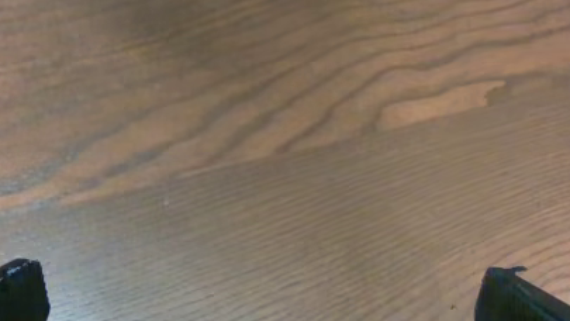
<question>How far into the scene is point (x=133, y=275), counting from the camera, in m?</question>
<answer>0.284 m</answer>
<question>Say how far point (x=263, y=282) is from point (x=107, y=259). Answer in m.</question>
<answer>0.102 m</answer>
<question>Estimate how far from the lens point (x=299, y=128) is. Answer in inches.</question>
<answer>12.7 in</answer>
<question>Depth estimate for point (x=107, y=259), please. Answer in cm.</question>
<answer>27.9 cm</answer>
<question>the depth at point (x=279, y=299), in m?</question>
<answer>0.313 m</answer>
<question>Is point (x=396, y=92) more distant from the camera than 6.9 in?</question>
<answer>yes</answer>
